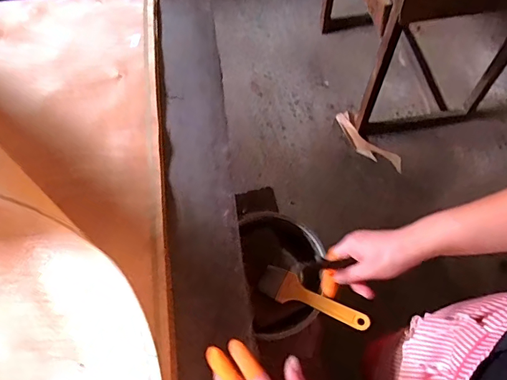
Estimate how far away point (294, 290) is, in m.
0.627
